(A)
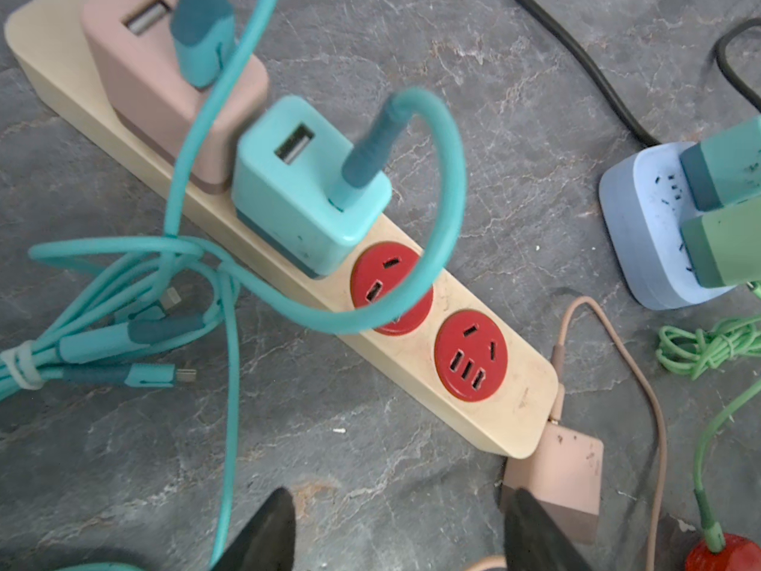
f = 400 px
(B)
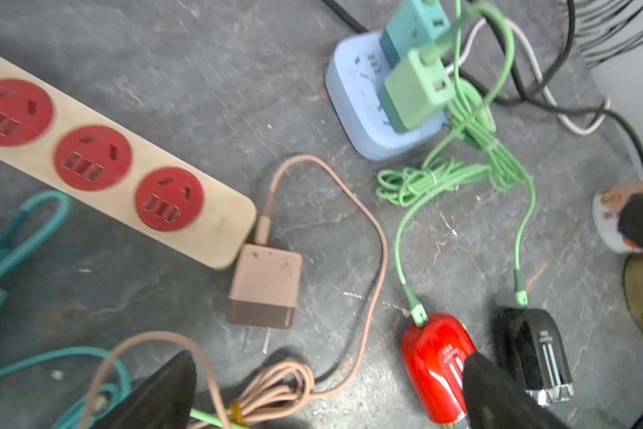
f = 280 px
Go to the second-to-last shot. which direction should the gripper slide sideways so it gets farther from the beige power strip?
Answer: left
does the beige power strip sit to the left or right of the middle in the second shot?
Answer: left
